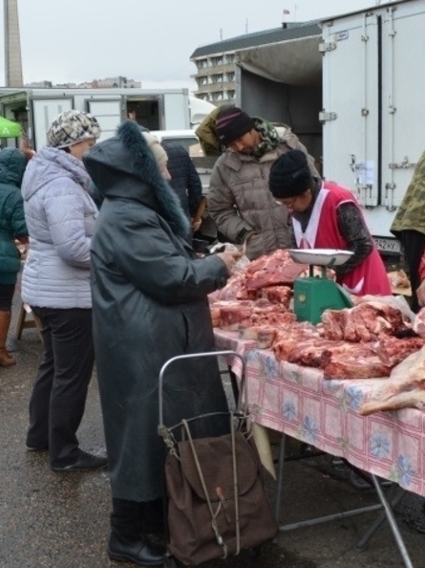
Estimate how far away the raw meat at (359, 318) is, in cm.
402.3
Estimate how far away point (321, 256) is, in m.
4.199
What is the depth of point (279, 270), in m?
5.086
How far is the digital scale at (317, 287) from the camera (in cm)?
437.9
